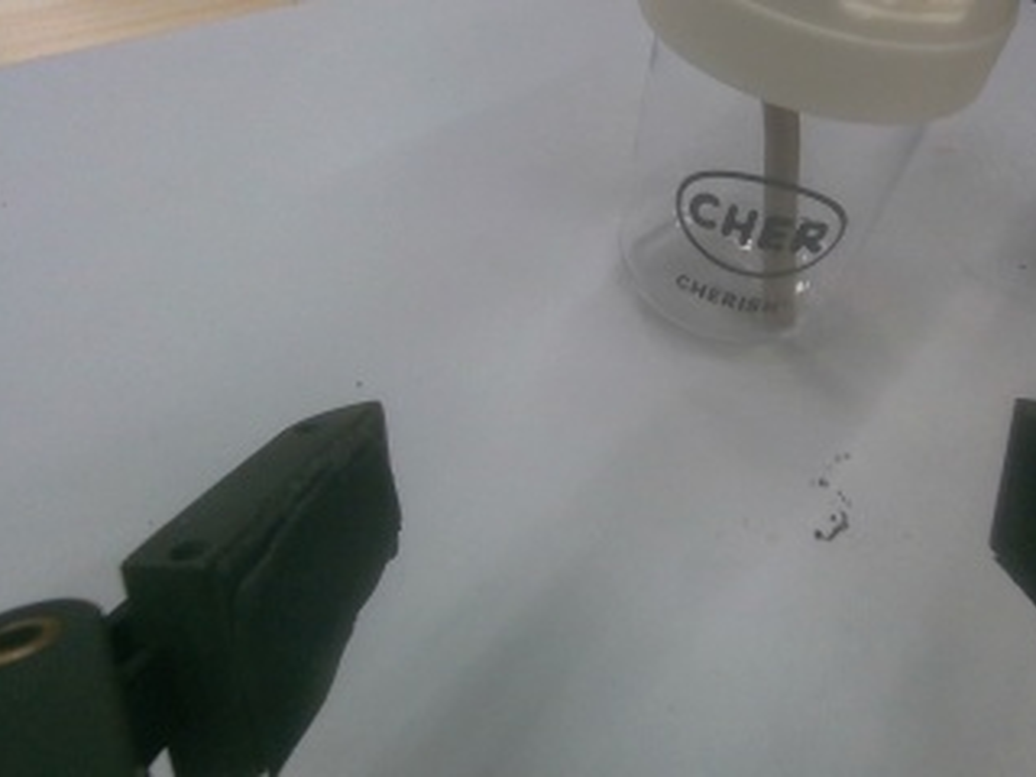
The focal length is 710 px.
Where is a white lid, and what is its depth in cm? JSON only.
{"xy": [856, 59], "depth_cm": 13.1}
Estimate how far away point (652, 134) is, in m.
0.183
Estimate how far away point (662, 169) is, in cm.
18.2
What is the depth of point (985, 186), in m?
0.302
